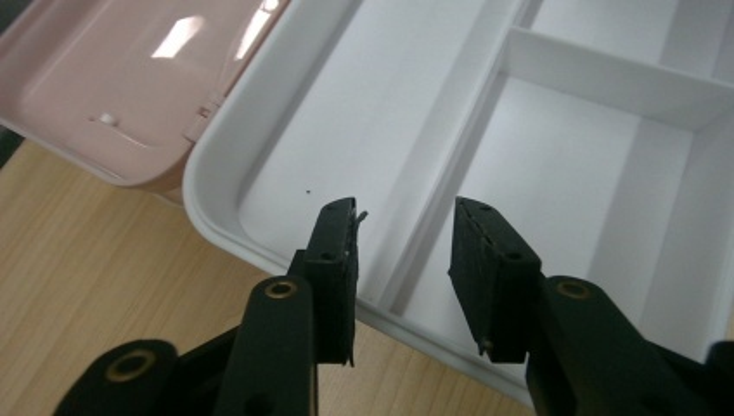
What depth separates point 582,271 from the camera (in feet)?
0.417

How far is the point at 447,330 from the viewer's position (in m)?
0.123

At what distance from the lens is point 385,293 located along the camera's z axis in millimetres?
128

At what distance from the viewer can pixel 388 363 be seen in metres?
0.216

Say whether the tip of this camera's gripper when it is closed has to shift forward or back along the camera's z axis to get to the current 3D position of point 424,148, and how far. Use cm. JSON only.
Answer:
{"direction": "forward", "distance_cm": 3.0}

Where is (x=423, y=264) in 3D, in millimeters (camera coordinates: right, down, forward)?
(20, 20, 131)

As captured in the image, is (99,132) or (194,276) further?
(194,276)

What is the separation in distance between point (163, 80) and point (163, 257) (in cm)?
12.5

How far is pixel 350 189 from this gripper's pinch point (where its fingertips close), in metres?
0.035

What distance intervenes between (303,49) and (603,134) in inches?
4.74

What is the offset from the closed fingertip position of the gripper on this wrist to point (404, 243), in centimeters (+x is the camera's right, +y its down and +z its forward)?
(0.3, 0.6, 2.0)

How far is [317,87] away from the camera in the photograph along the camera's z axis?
155mm

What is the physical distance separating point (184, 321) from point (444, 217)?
0.191 metres

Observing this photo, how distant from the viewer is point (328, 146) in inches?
5.77

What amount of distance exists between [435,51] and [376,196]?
6.7 centimetres

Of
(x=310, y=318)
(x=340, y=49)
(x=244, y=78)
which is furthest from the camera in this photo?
(x=340, y=49)

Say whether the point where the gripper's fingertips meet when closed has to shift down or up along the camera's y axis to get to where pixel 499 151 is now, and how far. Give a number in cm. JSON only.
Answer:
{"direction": "up", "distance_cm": 2.8}

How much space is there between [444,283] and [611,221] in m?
0.064

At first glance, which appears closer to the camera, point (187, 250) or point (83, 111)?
point (83, 111)

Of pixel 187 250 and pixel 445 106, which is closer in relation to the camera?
pixel 445 106

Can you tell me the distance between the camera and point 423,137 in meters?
0.144

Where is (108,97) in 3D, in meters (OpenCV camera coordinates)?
(-0.132, -0.056, 0.190)

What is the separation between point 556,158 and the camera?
0.458 feet

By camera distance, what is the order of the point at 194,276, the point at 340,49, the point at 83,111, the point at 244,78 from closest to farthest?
the point at 244,78 < the point at 340,49 < the point at 83,111 < the point at 194,276

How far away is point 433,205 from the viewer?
134 mm

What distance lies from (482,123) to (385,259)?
6.5 cm

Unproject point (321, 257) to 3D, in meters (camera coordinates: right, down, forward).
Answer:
(-0.009, 0.010, 0.075)
